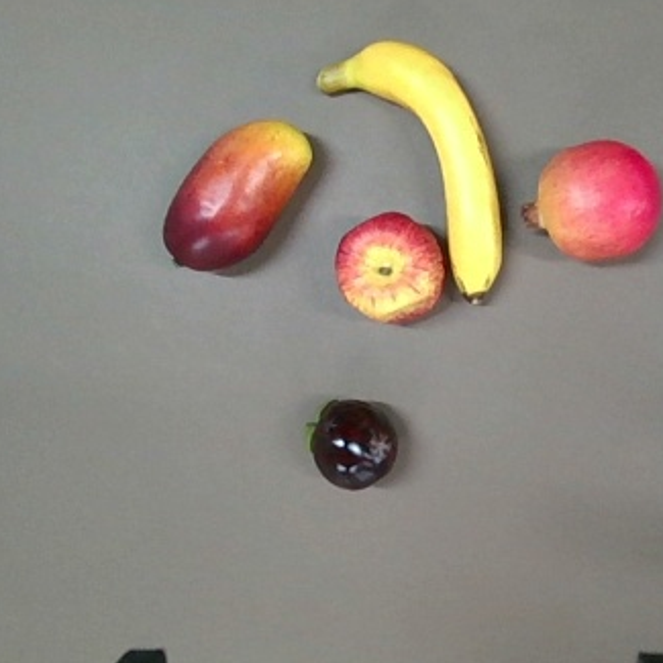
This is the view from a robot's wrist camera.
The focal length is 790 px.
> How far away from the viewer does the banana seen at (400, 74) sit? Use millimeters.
517 millimeters
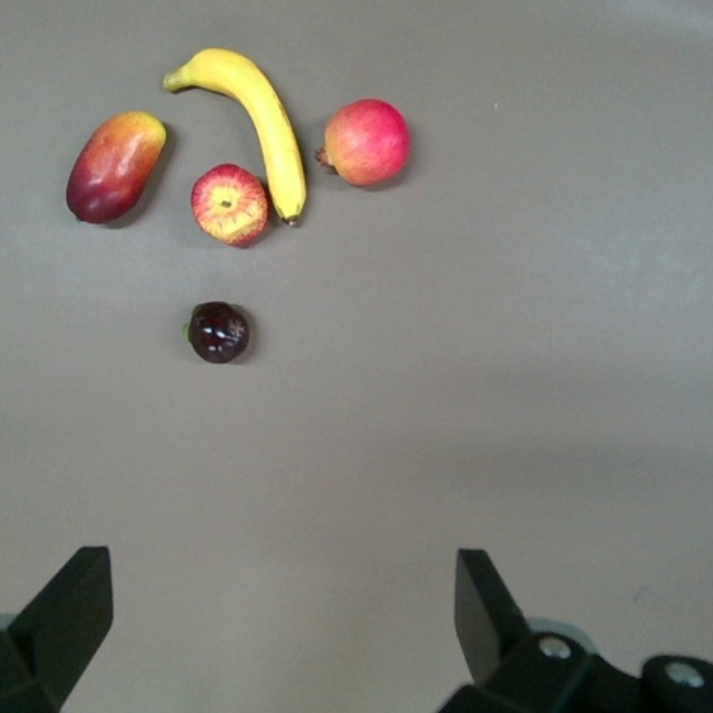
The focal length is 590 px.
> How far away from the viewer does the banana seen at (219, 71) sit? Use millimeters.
550 millimeters
